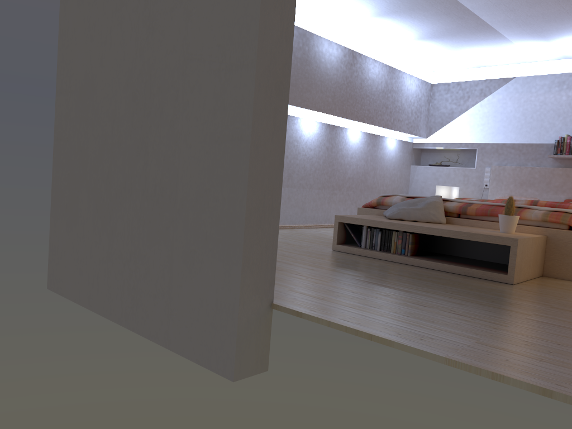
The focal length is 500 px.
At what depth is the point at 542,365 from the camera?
1705mm

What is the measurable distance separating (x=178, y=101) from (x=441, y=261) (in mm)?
2293

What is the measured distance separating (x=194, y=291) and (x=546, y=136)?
5.80 meters

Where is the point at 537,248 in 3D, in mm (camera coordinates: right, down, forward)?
(1804, 246, 3551)

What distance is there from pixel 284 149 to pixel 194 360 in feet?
3.53

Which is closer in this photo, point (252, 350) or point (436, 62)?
point (252, 350)

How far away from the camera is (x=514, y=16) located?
4976 millimetres

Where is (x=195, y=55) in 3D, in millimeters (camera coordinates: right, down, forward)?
(-428, -756, 2348)

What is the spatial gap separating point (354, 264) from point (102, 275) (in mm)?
1712

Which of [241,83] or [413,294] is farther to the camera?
[413,294]

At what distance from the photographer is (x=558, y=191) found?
20.6 ft

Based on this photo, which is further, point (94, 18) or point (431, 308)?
point (94, 18)

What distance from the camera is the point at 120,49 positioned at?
111 inches

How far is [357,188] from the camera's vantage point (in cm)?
677

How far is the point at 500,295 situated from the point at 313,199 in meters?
3.42

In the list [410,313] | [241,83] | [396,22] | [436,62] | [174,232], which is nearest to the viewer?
[241,83]

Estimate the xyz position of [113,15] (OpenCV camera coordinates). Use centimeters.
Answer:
(-100, -115, 288)

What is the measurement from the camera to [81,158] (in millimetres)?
3153

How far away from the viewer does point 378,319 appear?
7.01ft

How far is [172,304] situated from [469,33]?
4.81 meters

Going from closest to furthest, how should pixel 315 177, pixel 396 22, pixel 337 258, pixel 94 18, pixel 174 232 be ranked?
pixel 174 232, pixel 94 18, pixel 337 258, pixel 396 22, pixel 315 177

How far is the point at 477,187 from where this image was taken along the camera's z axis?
23.2ft

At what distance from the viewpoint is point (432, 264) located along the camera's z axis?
3.63 meters
